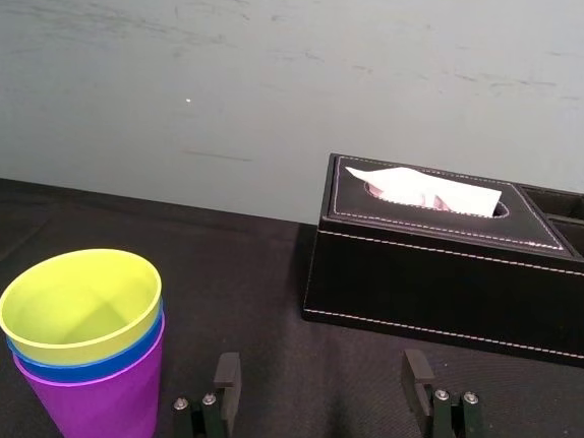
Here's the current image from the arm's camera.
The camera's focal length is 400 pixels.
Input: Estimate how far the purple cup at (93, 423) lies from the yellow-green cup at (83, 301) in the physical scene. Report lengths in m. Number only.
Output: 0.060
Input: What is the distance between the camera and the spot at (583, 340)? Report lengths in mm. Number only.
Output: 292
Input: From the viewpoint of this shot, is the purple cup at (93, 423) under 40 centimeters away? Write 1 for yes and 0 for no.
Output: 1
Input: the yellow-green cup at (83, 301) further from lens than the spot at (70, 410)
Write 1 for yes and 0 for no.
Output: 1
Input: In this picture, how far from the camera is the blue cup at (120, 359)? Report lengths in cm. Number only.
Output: 16.4
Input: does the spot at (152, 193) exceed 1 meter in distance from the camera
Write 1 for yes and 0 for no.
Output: 0
